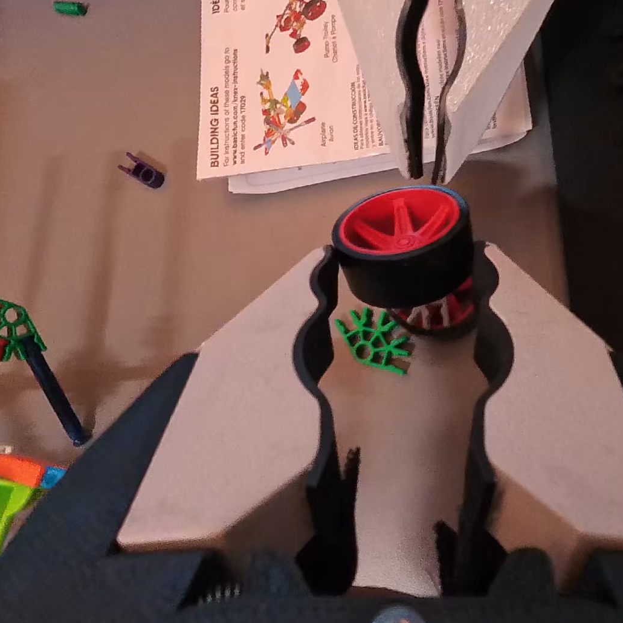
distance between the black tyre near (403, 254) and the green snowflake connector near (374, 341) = 78 mm.
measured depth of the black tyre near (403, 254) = 131 mm.
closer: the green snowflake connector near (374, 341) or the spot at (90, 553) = The spot at (90, 553).
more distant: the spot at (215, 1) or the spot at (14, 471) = The spot at (215, 1).
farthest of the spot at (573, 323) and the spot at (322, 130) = The spot at (322, 130).
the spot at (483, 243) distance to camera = 132 mm.
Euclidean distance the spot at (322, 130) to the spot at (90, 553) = 187 mm.
